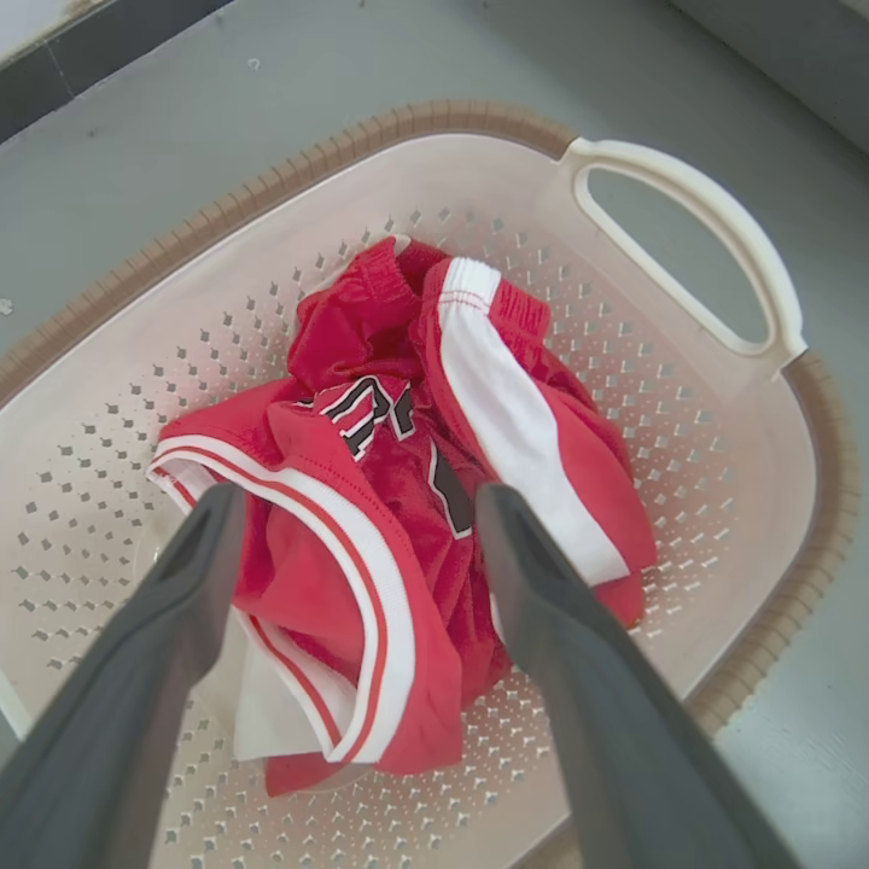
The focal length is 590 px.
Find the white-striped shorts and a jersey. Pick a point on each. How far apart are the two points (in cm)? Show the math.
White-striped shorts: at (519, 421), depth ≈ 21.3 cm
Jersey: at (339, 569), depth ≈ 20.4 cm
Gap across the image ≈ 8.2 cm
Depth gap = 21.3 − 20.4 = 0.9 cm
Distance = √(gap across the image² + depth gap²) = √(8.2² + 0.9²) = 8.2 cm
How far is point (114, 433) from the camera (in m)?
0.26
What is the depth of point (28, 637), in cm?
20.9
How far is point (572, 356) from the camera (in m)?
0.29
